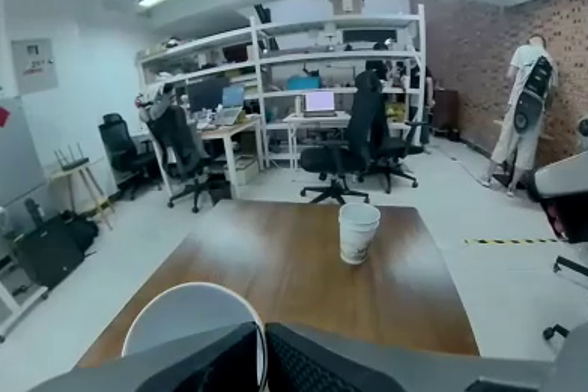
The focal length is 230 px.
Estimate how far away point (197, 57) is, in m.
3.095
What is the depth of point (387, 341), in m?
0.278
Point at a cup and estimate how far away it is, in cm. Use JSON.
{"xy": [354, 248], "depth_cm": 41.4}
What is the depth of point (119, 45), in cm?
261.5
